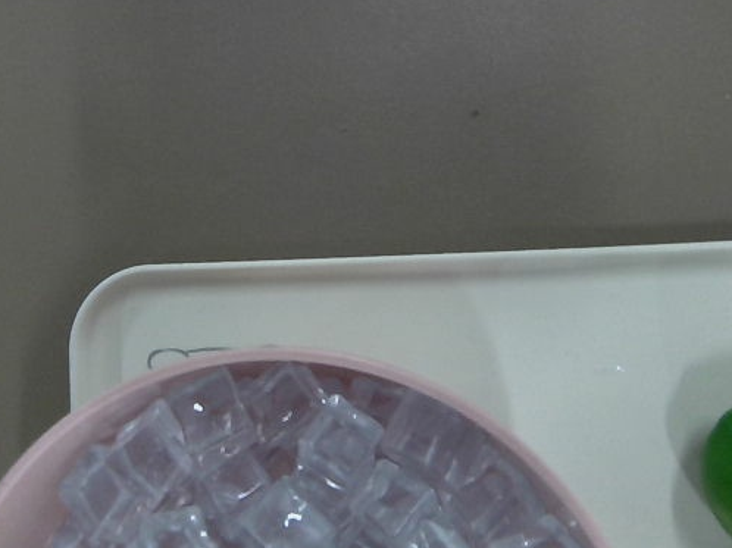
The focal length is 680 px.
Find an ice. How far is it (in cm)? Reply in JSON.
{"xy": [215, 420], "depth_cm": 21.8}
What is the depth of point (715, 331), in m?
0.269
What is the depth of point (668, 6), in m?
0.278
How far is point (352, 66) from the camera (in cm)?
28.9
